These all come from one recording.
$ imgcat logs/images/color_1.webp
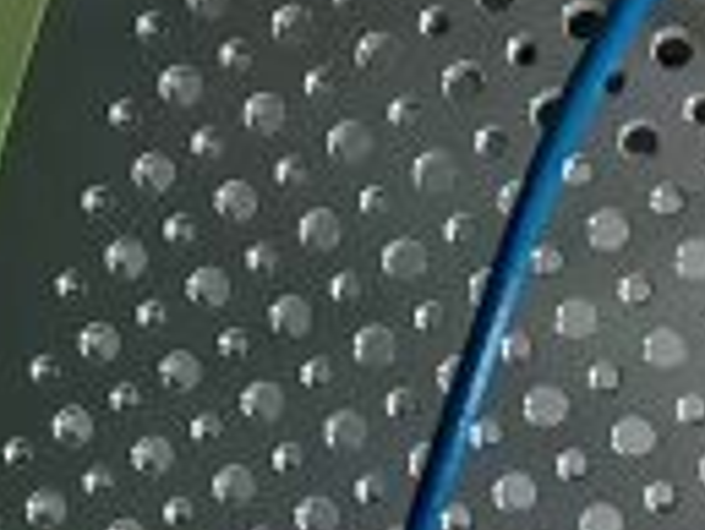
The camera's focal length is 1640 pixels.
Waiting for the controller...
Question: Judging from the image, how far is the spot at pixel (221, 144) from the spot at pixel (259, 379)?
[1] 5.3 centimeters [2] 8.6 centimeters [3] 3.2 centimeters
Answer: 1

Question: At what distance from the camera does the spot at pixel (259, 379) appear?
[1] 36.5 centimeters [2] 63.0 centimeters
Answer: 1

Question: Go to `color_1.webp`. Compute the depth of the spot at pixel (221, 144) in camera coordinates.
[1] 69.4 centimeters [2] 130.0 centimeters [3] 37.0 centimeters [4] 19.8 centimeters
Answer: 3

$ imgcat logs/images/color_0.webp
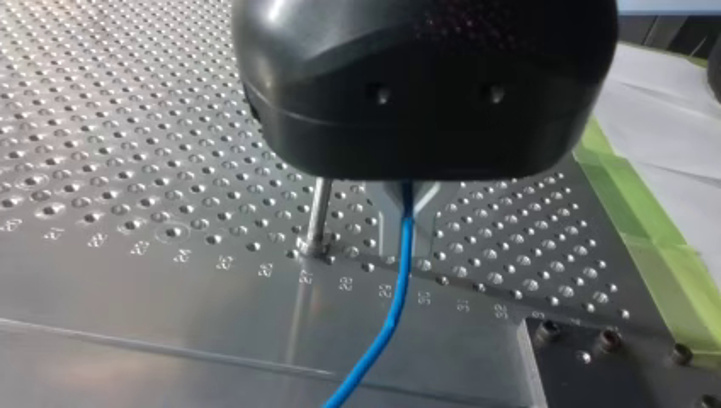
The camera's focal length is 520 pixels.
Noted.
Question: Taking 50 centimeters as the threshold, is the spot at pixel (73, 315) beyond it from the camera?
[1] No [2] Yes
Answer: 1

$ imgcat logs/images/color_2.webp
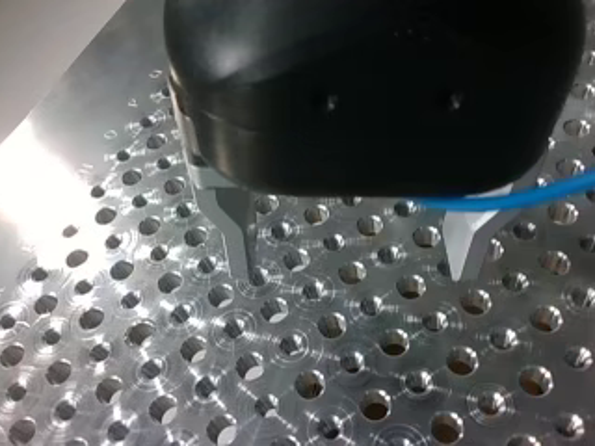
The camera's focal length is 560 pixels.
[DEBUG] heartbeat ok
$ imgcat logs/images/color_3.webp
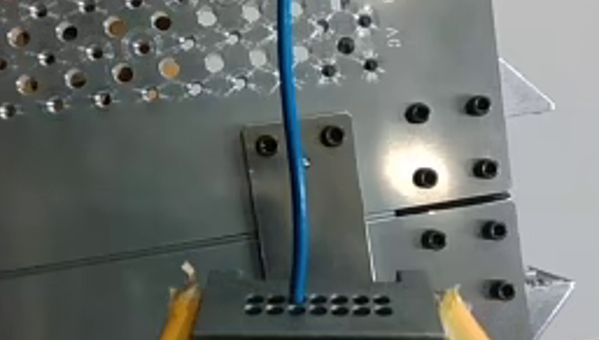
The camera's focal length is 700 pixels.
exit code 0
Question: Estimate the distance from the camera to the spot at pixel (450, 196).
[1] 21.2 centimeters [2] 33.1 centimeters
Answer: 2

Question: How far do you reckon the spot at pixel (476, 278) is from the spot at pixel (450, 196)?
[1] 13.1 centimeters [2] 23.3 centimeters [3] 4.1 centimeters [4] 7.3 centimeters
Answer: 3

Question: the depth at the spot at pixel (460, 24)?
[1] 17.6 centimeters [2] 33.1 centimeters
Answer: 2

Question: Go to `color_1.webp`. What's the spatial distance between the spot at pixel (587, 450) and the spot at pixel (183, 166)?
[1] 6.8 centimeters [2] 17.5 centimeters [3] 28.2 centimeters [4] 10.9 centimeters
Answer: 4

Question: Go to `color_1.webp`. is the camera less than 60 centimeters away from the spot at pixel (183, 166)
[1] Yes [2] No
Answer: 1

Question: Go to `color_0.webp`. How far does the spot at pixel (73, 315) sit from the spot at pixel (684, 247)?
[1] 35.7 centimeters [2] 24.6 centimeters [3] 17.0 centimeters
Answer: 1

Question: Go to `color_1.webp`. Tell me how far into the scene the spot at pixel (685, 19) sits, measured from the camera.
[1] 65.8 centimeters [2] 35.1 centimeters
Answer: 2

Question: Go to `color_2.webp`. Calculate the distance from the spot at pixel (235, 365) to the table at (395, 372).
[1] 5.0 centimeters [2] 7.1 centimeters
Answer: 1

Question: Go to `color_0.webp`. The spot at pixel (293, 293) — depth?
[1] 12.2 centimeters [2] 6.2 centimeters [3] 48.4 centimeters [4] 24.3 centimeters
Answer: 4

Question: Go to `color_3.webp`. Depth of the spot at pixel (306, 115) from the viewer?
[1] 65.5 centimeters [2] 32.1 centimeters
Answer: 2

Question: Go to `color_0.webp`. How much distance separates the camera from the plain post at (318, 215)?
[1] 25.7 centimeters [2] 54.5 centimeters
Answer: 1

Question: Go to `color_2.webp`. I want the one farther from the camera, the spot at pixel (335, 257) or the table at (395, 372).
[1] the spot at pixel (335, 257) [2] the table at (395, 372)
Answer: 1

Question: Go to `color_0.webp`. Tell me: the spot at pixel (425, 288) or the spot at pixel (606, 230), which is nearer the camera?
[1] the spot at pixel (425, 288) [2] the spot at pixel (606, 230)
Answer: 1

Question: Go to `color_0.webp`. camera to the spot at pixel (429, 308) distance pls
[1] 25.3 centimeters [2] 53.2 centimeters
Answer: 1

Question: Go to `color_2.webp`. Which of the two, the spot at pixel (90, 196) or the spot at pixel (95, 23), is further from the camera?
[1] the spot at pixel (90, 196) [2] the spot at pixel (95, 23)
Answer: 2

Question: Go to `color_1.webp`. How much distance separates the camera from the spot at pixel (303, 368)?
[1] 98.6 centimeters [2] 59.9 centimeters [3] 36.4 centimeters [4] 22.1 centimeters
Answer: 3

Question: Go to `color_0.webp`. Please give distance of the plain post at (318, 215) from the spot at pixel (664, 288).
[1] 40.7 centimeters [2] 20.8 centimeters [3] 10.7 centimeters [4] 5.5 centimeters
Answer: 2

